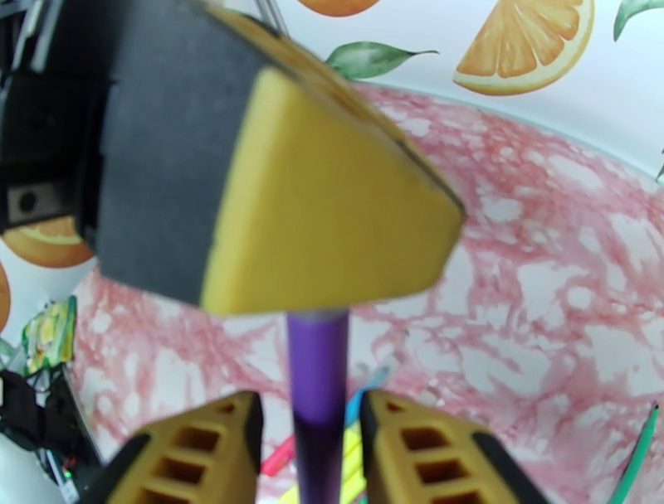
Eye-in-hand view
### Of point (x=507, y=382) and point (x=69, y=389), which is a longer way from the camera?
point (x=69, y=389)

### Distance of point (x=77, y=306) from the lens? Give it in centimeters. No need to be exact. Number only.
47

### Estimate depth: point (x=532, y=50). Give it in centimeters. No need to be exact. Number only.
34

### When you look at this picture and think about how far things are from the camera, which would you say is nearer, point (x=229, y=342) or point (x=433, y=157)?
point (x=229, y=342)

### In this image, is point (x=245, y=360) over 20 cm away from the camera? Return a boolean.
true

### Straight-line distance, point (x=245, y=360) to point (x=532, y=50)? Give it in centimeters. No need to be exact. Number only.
52

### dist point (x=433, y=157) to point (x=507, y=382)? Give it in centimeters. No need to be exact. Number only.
29

